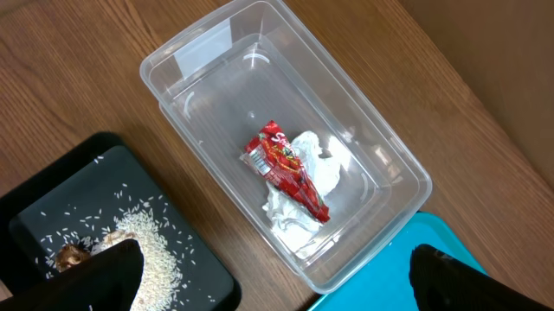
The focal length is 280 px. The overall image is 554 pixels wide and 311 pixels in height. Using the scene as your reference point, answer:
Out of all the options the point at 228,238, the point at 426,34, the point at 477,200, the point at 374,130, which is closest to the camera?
the point at 374,130

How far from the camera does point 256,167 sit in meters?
0.345

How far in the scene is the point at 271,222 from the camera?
1.260 ft

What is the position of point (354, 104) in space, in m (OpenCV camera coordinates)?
(0.093, -0.065, 0.345)

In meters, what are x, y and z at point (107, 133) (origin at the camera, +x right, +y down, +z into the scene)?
(-0.221, -0.030, 0.362)

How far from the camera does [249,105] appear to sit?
0.411 m

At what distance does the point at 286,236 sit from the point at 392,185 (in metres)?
0.165

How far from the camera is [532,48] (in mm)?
372

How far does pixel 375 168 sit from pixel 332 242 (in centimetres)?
12.4

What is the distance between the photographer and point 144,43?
40.6 centimetres

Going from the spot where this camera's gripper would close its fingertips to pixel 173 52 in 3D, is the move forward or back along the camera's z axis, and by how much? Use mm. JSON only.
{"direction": "forward", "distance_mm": 212}

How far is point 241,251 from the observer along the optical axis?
380 millimetres

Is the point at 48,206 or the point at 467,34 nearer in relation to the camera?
the point at 48,206

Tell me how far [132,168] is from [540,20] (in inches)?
21.77

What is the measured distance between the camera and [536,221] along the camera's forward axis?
0.456m

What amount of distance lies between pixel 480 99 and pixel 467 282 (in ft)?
1.715

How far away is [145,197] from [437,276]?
1.192ft

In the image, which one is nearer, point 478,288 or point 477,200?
point 478,288

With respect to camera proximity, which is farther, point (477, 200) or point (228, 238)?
point (477, 200)

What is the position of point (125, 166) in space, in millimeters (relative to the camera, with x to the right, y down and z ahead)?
(-202, 13, 371)

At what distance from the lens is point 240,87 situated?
0.412 m

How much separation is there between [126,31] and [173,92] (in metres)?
0.126

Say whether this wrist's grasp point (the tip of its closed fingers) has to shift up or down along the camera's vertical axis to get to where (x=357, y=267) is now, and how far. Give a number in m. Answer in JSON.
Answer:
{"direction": "down", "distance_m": 0.082}

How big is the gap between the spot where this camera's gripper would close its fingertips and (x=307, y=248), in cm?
31.5

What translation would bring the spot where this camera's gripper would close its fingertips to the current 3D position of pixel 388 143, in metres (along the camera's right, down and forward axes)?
(0.134, -0.049, 0.245)

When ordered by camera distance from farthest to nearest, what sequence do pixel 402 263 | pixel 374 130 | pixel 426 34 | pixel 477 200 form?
pixel 426 34 → pixel 477 200 → pixel 402 263 → pixel 374 130

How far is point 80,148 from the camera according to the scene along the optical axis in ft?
1.133
